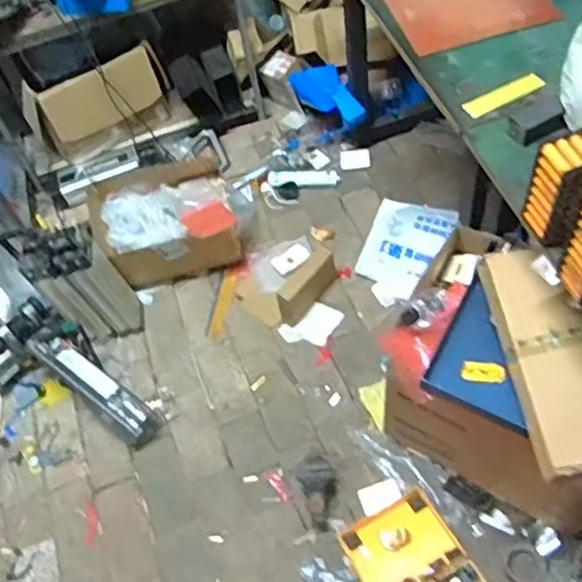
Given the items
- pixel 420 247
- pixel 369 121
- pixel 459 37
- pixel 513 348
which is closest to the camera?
pixel 513 348

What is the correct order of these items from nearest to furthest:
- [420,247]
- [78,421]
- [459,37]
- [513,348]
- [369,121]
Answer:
[513,348] → [459,37] → [78,421] → [420,247] → [369,121]

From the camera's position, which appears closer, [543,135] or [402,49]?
[543,135]

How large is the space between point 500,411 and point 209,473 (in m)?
0.803

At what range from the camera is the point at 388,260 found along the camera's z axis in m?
1.837

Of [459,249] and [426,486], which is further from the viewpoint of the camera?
[426,486]

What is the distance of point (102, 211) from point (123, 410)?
59.0 centimetres

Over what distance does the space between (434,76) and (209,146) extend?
1027mm

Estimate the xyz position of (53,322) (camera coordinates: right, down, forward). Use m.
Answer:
(-0.634, 0.085, 1.733)

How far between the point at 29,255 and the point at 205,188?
536 mm

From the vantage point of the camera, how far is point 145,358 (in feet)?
5.867

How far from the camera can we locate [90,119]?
6.277ft

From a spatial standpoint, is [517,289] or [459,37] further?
[459,37]

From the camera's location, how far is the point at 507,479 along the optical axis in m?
1.439

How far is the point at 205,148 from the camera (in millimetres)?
2119

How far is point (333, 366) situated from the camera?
171.4cm

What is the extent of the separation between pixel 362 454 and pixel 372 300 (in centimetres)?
44.2

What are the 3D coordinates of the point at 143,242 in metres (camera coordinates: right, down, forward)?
(-0.418, -0.138, 1.839)

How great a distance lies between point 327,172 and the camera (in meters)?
2.038

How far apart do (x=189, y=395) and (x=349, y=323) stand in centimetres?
47.1

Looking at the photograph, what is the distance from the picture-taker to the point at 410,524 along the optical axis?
1.287m

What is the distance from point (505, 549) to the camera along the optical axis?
141.9 centimetres

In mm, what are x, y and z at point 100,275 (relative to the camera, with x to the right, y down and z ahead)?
(-486, -41, 1655)
